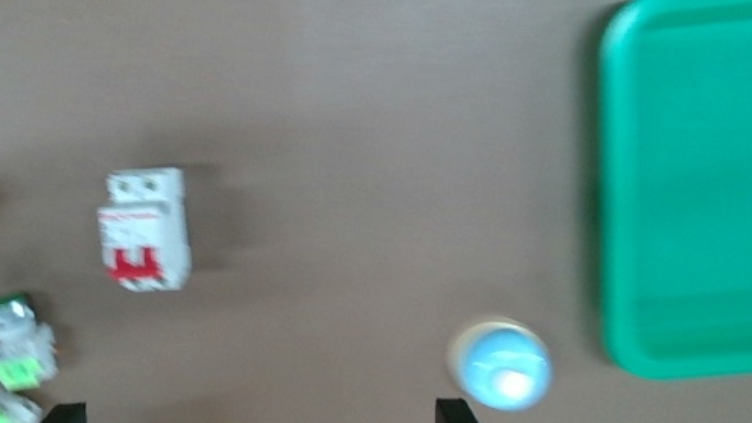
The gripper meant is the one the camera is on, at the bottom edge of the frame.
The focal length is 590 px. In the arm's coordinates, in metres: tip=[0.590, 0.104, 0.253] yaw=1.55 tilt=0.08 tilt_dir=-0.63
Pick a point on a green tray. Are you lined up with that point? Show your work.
Green tray: at (690, 54)
Spot straight below the gripper: (298, 213)
Offset right in the picture ≈ 0.267 m
Offset up in the picture ≈ 0.108 m
Picture right, in the arm's axes = (cos(yaw), sin(yaw)) = (cos(1.55), sin(1.55)) = (0.021, 1.000)
Picture up, in the arm's axes = (-sin(yaw), cos(yaw)) = (-1.000, 0.021)
Move = offset right × picture right + offset up × picture up = 0.267 × (0.021, 1.000) + 0.108 × (-1.000, 0.021) = (-0.102, 0.269) m
Goal = tip + move = (0.590, 0.104) + (-0.102, 0.269) = (0.488, 0.373) m
Length of the move = √((-0.102)² + 0.269²) = 0.288 m
Lined up (within 0.02 m)? 0.288 ≥ 0.02, so no
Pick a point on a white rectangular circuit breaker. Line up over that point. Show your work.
White rectangular circuit breaker: at (146, 251)
Spot straight below the gripper: (298, 213)
Offset right in the picture ≈ -0.092 m
Offset up in the picture ≈ -0.010 m
Picture right, in the arm's axes = (cos(yaw), sin(yaw)) = (cos(1.55), sin(1.55)) = (0.021, 1.000)
Picture up, in the arm's axes = (-sin(yaw), cos(yaw)) = (-1.000, 0.021)
Move = offset right × picture right + offset up × picture up = -0.092 × (0.021, 1.000) + (-0.010) × (-1.000, 0.021) = (0.008, -0.092) m
Goal = tip + move = (0.590, 0.104) + (0.008, -0.092) = (0.598, 0.012) m
Length of the move = √(0.008² + (-0.092)²) = 0.092 m
Lined up to begin with (within 0.02 m)? 0.092 ≥ 0.02, so no
